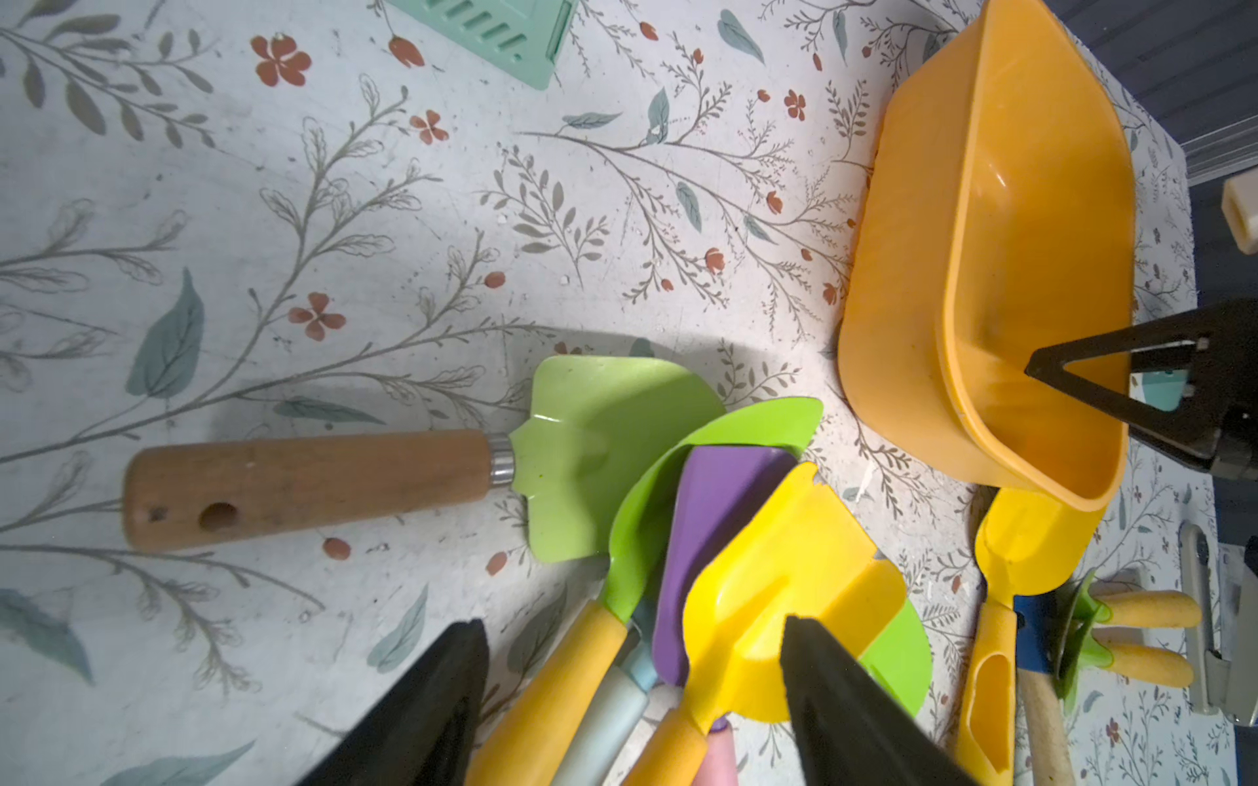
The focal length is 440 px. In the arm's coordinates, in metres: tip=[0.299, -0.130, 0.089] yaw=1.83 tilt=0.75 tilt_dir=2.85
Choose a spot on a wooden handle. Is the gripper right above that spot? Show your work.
Wooden handle: at (306, 483)
Where the gripper would land: (536, 568)
Error right in the image ≈ -0.067 m
Error up in the image ≈ 0.031 m
Image right, in the arm's axes = (cos(yaw), sin(yaw)) = (cos(1.83), sin(1.83)) = (-0.256, 0.967)
Image up, in the arm's axes = (-sin(yaw), cos(yaw)) = (-0.967, -0.256)
Move = error right × image right + error up × image up = -0.067 × (-0.256, 0.967) + 0.031 × (-0.967, -0.256) = (-0.013, -0.073) m
Goal = tip + move = (0.299, -0.130) + (-0.013, -0.073) = (0.286, -0.203) m
Distance to move = √((-0.013)² + (-0.073)²) = 0.074 m
Lined up (within 0.02 m)? 0.074 ≥ 0.02, so no
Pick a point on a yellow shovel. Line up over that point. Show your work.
Yellow shovel: at (783, 591)
Where the gripper would land: (536, 568)
Error right in the image ≈ 0.085 m
Error up in the image ≈ -0.009 m
Image right, in the arm's axes = (cos(yaw), sin(yaw)) = (cos(1.83), sin(1.83)) = (-0.256, 0.967)
Image up, in the arm's axes = (-sin(yaw), cos(yaw)) = (-0.967, -0.256)
Move = error right × image right + error up × image up = 0.085 × (-0.256, 0.967) + (-0.009) × (-0.967, -0.256) = (-0.013, 0.084) m
Goal = tip + move = (0.299, -0.130) + (-0.013, 0.084) = (0.286, -0.046) m
Distance to move = √((-0.013)² + 0.084²) = 0.085 m
Lined up already (within 0.02 m)? 0.085 ≥ 0.02, so no
